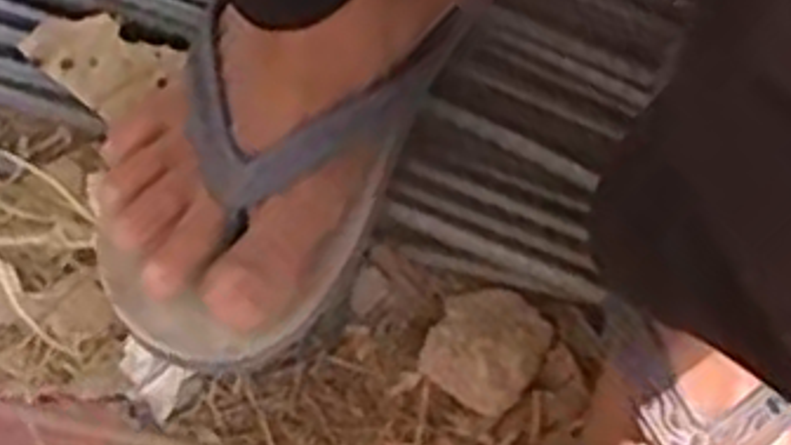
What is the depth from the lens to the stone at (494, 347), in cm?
52.9
